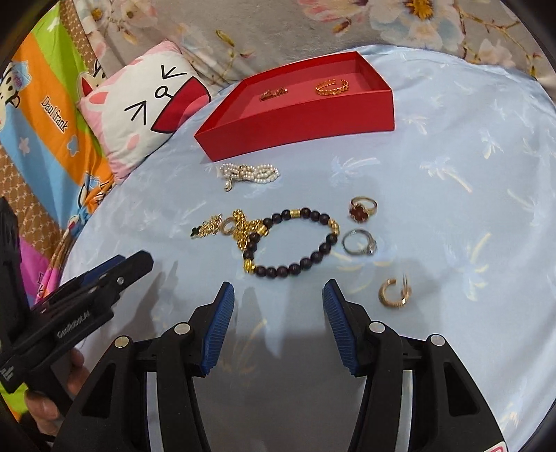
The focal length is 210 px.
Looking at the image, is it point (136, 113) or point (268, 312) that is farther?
point (136, 113)

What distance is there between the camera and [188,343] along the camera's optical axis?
0.223ft

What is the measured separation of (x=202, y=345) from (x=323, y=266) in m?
0.091

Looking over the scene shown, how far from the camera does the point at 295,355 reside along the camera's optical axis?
0.109 meters

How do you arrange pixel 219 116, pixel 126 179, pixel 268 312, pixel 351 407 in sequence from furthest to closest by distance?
pixel 126 179 > pixel 219 116 > pixel 268 312 > pixel 351 407

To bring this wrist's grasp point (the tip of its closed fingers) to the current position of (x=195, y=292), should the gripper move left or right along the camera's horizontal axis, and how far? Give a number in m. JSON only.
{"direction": "left", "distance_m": 0.069}

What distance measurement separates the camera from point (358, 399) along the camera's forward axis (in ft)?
0.268

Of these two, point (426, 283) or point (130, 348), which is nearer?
point (130, 348)

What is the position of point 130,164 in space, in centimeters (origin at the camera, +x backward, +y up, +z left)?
(-43.7, 17.8, 38.3)

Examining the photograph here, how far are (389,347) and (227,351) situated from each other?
10.2 centimetres

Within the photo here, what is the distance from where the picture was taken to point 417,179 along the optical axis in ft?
0.483

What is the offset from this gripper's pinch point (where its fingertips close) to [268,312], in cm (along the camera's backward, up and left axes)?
(-0.2, -1.3, 0.8)

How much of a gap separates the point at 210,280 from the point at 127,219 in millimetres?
241

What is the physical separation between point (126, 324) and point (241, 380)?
0.144m

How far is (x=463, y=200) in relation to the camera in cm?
12.0

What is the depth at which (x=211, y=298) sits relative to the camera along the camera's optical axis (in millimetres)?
151

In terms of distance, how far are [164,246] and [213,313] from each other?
0.511 ft

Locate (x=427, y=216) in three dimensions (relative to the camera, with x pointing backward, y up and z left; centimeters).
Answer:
(-12.7, 1.2, -10.6)

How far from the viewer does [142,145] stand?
0.426 meters

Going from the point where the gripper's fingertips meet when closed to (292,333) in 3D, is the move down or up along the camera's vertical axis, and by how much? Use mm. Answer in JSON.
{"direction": "down", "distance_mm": 23}

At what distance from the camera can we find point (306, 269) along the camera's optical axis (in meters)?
0.139

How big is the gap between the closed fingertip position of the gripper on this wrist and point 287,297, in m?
0.007

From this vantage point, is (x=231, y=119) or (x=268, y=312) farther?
(x=231, y=119)

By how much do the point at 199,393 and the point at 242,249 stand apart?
4.50 inches

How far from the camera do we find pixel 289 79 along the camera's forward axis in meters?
0.355

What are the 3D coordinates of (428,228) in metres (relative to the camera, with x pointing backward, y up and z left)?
(-0.122, 0.003, -0.102)

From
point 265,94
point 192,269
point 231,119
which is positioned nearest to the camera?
point 192,269
